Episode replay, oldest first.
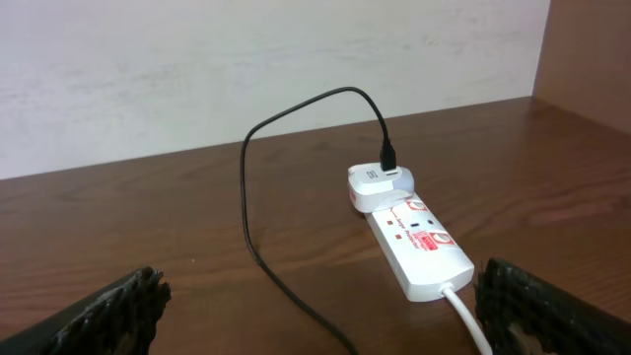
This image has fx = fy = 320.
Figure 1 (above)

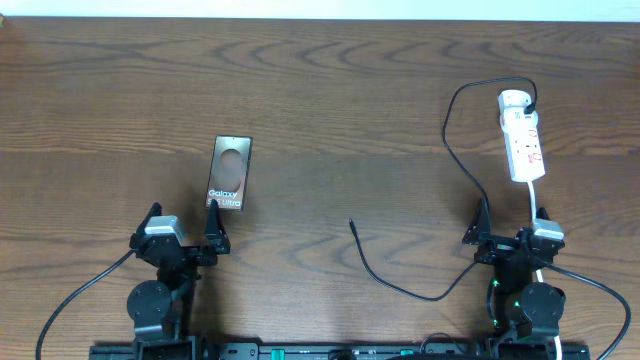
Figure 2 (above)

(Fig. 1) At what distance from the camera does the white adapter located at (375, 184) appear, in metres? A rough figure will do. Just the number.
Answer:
0.35
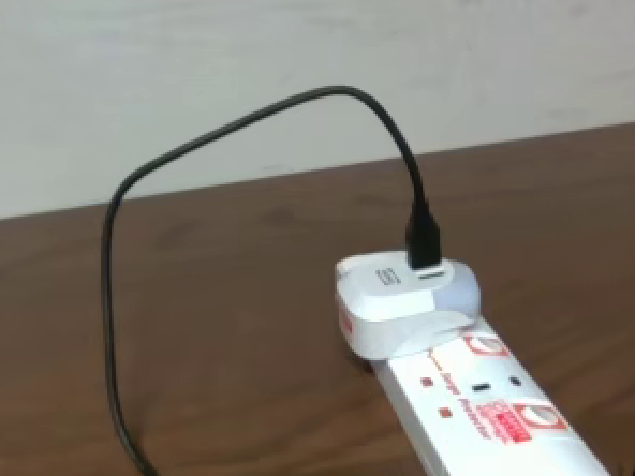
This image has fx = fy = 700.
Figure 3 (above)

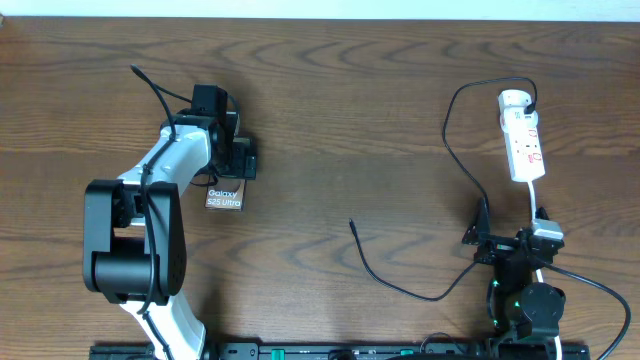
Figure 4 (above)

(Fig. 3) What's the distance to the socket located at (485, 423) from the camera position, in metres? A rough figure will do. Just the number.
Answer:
0.31
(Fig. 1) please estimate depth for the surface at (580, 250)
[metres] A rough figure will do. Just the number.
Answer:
0.30
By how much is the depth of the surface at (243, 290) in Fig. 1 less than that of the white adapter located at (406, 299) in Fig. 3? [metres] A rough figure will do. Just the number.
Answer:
0.05
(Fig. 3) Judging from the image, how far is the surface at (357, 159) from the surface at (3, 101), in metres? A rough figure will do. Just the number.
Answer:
0.30
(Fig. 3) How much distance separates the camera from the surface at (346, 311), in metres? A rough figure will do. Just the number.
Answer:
0.36
